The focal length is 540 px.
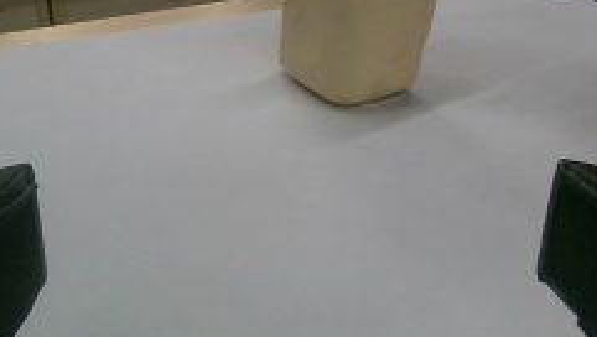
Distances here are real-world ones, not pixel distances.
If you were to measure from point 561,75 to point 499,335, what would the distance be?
302 mm

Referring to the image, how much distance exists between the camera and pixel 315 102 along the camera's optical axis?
370 millimetres

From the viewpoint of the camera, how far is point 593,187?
0.294 feet

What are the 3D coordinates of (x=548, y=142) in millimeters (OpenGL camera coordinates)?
(157, 17, -360)

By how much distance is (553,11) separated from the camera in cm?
60.3

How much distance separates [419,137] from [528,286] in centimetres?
12.4

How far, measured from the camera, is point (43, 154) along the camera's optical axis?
0.937ft

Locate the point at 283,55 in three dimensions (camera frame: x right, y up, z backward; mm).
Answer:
(-12, 81, -385)

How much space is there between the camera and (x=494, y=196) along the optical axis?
11.91 inches

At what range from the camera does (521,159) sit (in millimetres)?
338

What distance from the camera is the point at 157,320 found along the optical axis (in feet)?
0.677

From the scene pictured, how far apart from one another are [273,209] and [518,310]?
0.380ft

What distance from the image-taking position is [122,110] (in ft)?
1.094

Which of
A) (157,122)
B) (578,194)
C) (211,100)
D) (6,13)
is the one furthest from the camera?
(6,13)

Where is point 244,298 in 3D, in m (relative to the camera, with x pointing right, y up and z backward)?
(-0.023, -0.053, -0.222)

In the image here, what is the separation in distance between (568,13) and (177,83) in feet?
1.474

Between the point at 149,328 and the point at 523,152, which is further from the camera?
the point at 523,152

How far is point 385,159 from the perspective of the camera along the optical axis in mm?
321

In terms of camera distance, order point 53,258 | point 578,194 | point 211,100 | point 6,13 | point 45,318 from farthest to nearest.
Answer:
point 6,13, point 211,100, point 53,258, point 45,318, point 578,194

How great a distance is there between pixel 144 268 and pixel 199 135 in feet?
0.370

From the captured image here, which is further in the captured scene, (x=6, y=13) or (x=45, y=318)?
(x=6, y=13)

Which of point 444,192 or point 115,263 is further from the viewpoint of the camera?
point 444,192

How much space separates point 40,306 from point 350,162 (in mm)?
181
